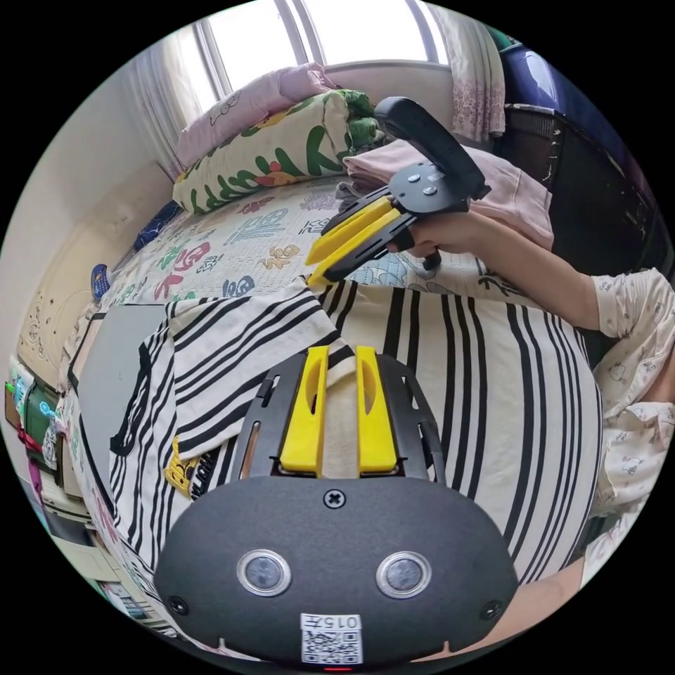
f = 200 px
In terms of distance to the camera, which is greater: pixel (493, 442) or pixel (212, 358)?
The more distant is pixel (212, 358).
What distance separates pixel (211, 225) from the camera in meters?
0.721 metres or so.
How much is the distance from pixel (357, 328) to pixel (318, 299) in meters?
They're about 0.092 metres apart.
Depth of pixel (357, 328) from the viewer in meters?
The camera is 0.275 metres from pixel (357, 328).
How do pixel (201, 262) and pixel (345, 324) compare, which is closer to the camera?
Pixel (345, 324) is the nearer one.
